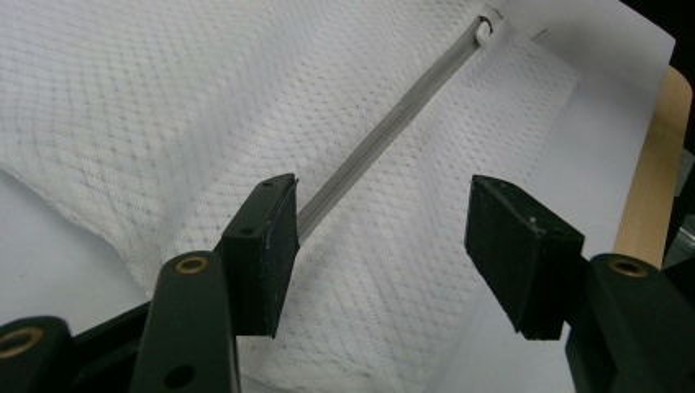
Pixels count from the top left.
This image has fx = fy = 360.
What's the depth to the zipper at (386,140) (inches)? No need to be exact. That's 8 inches.
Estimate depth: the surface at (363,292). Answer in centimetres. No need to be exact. 16 centimetres, roughly.
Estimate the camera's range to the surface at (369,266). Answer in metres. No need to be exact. 0.16 metres.
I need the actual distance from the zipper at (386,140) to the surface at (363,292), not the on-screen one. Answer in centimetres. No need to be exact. Roughly 8 centimetres in a straight line.
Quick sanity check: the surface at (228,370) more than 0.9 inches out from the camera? Yes.
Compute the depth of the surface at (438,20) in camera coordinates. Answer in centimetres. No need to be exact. I'd say 25 centimetres.
